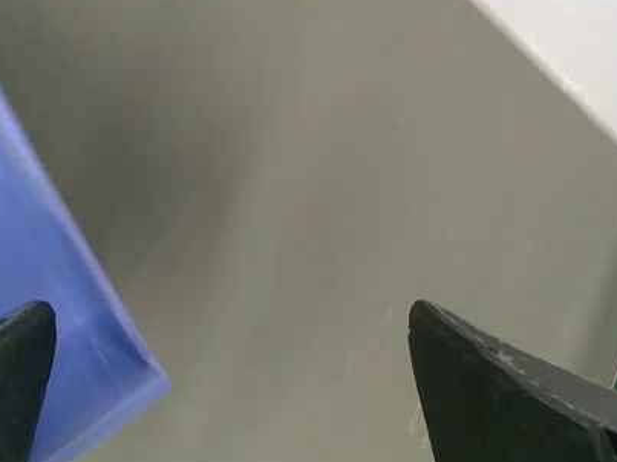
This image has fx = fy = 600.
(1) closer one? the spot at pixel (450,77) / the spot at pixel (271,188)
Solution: the spot at pixel (271,188)
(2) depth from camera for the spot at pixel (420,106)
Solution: 271 mm
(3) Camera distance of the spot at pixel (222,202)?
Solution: 224 mm
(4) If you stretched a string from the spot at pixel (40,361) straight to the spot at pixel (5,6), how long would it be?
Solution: 117 mm
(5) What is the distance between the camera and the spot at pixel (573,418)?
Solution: 83 mm
